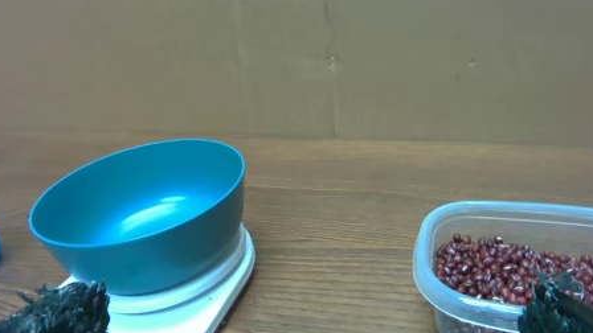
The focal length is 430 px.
Measured against the claw, the white scale at (171,329) lies left.
Distance from the fingertips to the blue bowl at (142,210): 36.6 centimeters.
To face the white scale at (171,329) head-on, the arm should shift in its camera frame down.
For the fingertips to be even with the white scale at (171,329), the arm must advance 15.6 centimeters.
